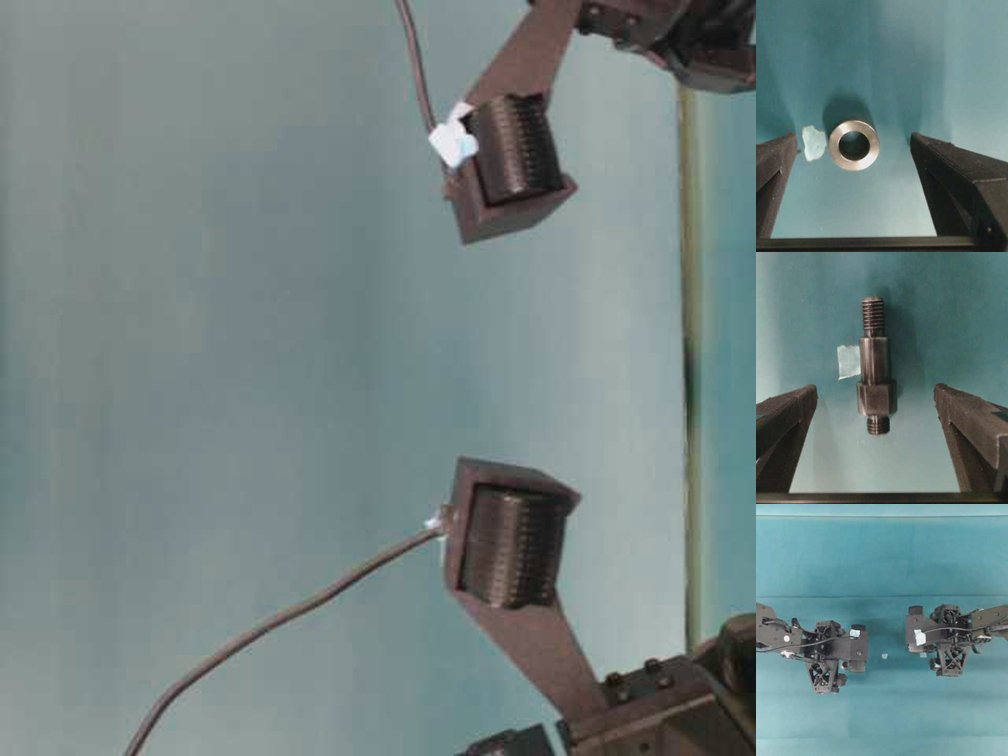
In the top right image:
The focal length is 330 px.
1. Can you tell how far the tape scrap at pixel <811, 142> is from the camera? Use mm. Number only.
147
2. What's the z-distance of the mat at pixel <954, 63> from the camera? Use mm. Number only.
142
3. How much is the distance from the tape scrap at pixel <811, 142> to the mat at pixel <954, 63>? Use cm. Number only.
7.1
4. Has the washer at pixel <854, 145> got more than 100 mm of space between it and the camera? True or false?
true
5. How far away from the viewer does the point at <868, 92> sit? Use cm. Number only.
14.4
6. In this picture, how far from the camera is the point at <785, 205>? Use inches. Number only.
6.1
